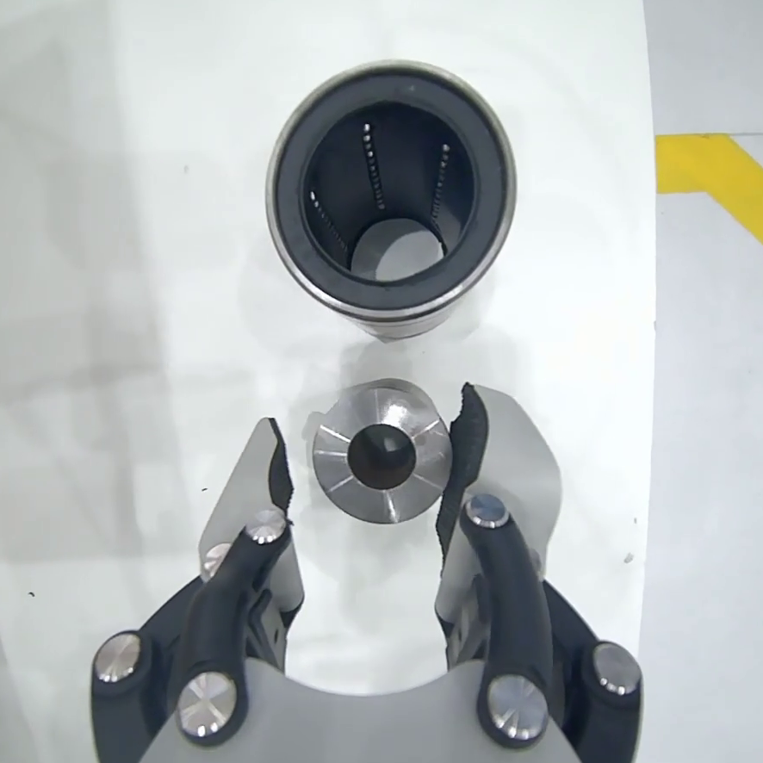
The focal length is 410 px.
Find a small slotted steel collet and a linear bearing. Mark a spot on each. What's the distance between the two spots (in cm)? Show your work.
Small slotted steel collet: at (376, 465), depth ≈ 10.6 cm
Linear bearing: at (390, 198), depth ≈ 12.6 cm
Offset in the image plane ≈ 8.1 cm
Depth offset = 12.6 - 10.6 = 2.0 cm
Distance = √(offset in the image plane² + depth offset²) = √(8.1² + 2.0²) = 8.3 cm
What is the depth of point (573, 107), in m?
0.132
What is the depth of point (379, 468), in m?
0.107
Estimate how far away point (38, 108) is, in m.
0.153
